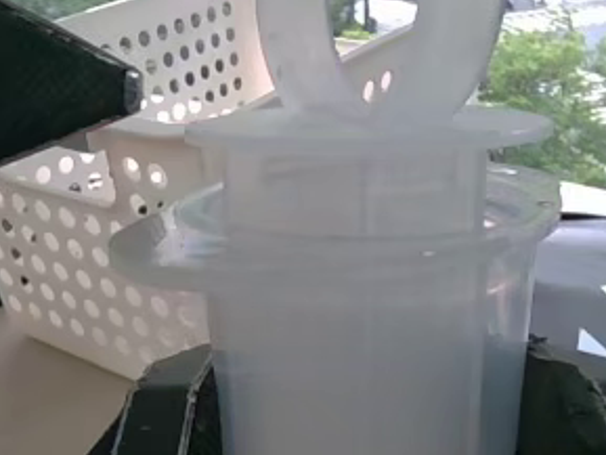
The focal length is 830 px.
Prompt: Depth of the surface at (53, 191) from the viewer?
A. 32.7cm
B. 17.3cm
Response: A. 32.7cm

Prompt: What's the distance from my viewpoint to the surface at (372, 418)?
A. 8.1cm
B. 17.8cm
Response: A. 8.1cm

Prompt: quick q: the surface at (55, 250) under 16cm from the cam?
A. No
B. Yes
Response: A. No

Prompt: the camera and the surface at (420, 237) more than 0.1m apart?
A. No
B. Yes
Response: A. No

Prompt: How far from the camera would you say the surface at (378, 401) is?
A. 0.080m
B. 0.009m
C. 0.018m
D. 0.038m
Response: A. 0.080m

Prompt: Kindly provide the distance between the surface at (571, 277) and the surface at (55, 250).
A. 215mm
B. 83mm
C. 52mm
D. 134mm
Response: A. 215mm

